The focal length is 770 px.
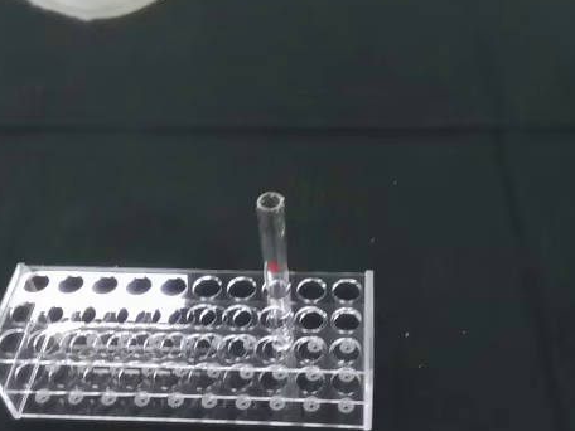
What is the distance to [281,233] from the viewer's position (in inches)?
18.86

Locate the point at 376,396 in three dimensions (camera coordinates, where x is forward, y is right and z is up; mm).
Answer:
(536, 62, -127)

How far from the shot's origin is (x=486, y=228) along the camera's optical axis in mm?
644

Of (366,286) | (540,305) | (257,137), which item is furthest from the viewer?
(257,137)

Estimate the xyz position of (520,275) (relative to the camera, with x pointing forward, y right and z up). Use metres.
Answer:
(0.608, 0.183, -0.047)

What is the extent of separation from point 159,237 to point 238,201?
0.256ft

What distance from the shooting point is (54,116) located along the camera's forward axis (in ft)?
2.558

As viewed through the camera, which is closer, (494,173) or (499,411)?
(499,411)

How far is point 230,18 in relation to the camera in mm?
898

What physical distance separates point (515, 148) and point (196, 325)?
35.7cm

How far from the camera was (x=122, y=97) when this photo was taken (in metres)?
0.797

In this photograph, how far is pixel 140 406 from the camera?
53.8 cm

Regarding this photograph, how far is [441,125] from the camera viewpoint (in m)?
0.742

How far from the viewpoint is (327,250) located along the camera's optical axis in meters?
0.635

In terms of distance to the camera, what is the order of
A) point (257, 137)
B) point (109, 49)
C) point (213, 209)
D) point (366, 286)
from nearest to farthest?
point (366, 286) → point (213, 209) → point (257, 137) → point (109, 49)

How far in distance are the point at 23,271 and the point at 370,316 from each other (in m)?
0.244

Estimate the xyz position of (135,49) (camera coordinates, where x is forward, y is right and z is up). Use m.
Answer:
(0.860, -0.168, 0.184)

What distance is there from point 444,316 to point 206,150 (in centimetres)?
28.4

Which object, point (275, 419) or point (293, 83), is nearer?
point (275, 419)

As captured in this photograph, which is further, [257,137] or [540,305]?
[257,137]

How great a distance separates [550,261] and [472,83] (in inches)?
9.57

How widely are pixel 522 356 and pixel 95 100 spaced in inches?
19.36

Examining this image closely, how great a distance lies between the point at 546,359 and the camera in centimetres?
55.1
